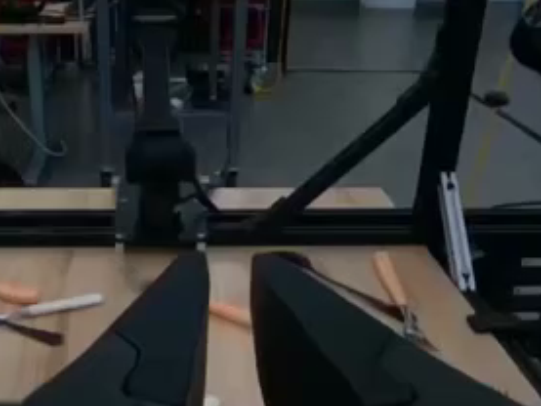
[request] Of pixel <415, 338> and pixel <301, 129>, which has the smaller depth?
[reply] Pixel <415, 338>.
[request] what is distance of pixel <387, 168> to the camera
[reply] 3.10m.
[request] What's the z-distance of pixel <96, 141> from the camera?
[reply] 3.30m.
